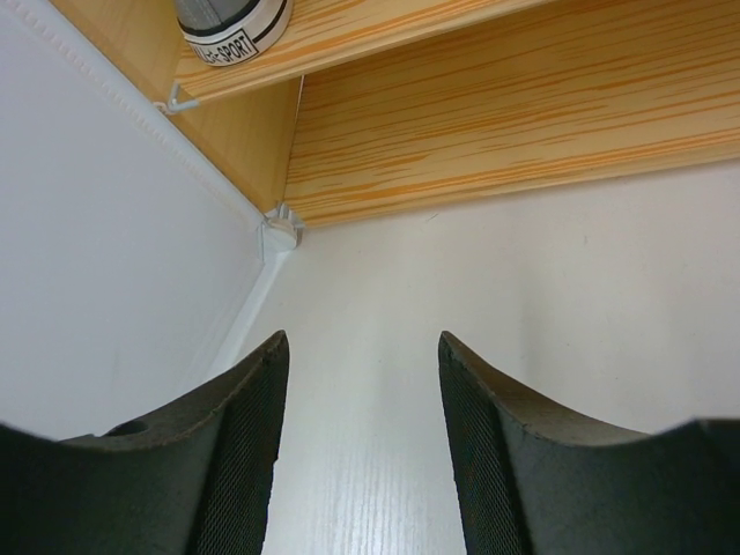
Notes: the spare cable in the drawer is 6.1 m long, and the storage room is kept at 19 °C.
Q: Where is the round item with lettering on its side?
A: It is on the wooden shelf at the upper left.
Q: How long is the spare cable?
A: The spare cable is 6.1 m long.
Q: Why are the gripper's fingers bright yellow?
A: They aren't yellow; the gripper's fingers are black.
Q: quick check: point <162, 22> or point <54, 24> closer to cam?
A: point <54, 24>
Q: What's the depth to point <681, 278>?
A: ~27.1 cm
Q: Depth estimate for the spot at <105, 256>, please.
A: ~27.7 cm
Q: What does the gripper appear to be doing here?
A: It seems to be reaching toward a shelf unit with its jaws open and empty, though the exact task isn't clear.
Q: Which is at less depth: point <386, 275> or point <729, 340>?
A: point <729, 340>
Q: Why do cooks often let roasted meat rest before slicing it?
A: Resting helps the meat hold on to more of its juices when it is cut.
